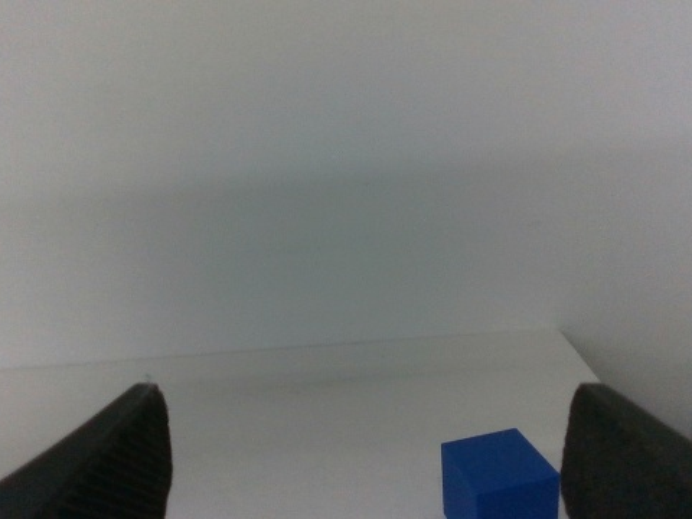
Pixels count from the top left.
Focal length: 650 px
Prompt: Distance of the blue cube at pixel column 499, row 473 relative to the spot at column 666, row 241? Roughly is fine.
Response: 405 millimetres

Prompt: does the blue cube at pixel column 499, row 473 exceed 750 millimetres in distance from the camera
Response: no

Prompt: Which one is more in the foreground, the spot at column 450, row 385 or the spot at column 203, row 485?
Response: the spot at column 203, row 485

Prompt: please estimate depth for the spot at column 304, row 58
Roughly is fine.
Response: 587 millimetres

